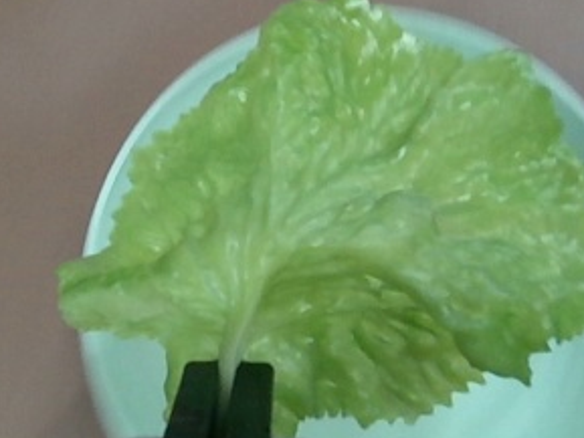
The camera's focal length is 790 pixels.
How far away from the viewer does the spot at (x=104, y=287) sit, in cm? 18.5 centimetres.
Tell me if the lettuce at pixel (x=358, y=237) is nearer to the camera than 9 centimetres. Nope.
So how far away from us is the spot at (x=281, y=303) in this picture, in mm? 184 millimetres.
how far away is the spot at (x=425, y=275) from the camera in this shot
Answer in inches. 7.1 inches.
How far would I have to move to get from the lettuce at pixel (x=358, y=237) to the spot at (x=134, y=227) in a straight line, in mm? 54 millimetres.
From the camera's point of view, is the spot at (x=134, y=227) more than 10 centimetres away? Yep.
